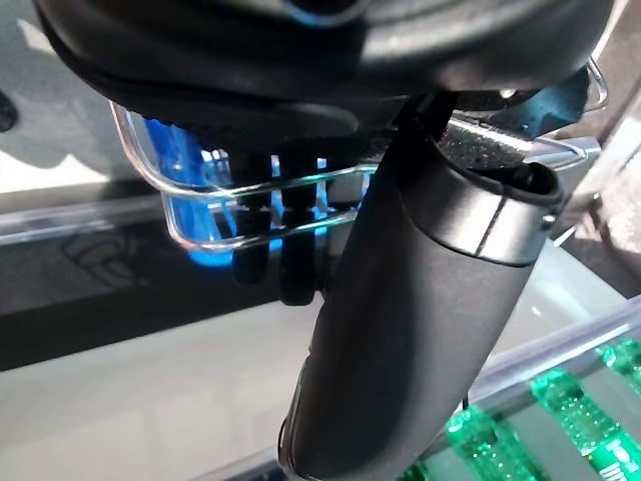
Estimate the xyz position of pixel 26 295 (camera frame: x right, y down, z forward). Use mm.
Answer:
(-470, 82, 494)

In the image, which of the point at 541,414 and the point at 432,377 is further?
the point at 541,414

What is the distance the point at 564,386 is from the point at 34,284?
2.534 ft

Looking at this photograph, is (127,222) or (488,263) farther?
(127,222)

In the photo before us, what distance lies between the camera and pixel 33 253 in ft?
1.520

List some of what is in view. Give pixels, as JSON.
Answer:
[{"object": "thin wire handle", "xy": [215, 191]}]

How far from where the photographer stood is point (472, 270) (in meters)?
0.068

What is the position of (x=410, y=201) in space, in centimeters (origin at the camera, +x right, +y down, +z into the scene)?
(1.7, -0.8, 6.8)

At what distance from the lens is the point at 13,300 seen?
49.3cm

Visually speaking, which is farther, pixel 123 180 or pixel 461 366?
pixel 123 180

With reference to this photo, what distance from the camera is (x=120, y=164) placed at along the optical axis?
52.7 cm

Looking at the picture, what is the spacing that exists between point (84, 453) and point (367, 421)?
63.7cm

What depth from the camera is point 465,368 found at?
0.079m

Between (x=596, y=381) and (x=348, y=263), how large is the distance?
0.605 metres

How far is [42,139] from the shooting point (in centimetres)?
47.1

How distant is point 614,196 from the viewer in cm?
93.8

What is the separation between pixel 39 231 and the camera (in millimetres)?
470

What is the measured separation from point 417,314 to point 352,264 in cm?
1.9
